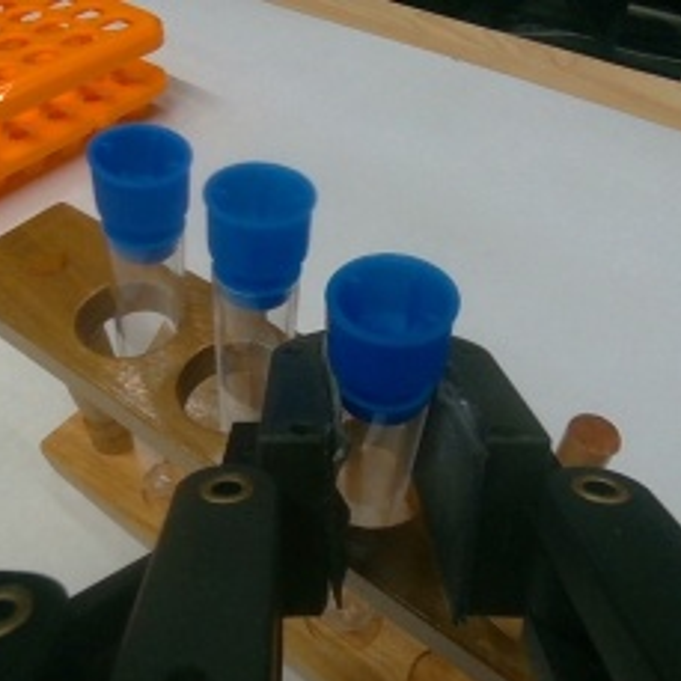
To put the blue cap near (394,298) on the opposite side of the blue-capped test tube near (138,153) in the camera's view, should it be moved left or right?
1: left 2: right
1: left

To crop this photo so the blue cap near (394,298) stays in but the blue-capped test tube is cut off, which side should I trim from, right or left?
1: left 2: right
1: left

